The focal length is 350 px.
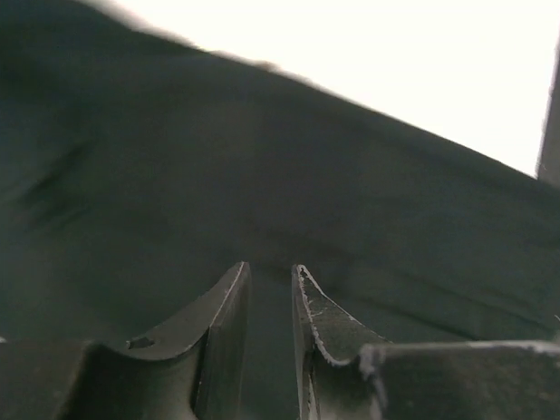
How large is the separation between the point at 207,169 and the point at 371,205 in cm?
12.2

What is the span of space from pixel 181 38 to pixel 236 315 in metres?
0.206

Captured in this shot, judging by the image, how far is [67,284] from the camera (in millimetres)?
240

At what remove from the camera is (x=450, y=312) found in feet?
0.907

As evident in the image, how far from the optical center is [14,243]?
0.771ft

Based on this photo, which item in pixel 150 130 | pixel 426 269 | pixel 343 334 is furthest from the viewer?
pixel 426 269

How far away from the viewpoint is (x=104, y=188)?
0.784 feet

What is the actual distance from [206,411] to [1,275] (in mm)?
232

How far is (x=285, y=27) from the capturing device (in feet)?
0.825

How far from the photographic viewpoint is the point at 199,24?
24.5cm

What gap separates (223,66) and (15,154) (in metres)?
0.148

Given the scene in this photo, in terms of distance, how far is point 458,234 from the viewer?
0.273 m

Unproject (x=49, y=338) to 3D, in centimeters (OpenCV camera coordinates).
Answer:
(-15.6, 8.7, 24.0)

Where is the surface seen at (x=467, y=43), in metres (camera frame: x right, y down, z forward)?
(0.145, -0.128, 0.267)

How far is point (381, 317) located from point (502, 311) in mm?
105

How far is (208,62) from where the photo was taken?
246 mm

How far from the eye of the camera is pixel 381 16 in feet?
0.849

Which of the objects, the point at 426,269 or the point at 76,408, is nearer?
the point at 76,408

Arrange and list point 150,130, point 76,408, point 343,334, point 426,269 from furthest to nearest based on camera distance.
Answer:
point 426,269, point 150,130, point 343,334, point 76,408

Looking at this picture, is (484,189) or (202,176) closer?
(202,176)

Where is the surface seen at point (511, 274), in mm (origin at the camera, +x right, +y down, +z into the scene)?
(189, 53, 280)

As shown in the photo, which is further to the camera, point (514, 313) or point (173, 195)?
point (514, 313)

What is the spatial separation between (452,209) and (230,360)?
22.8 cm
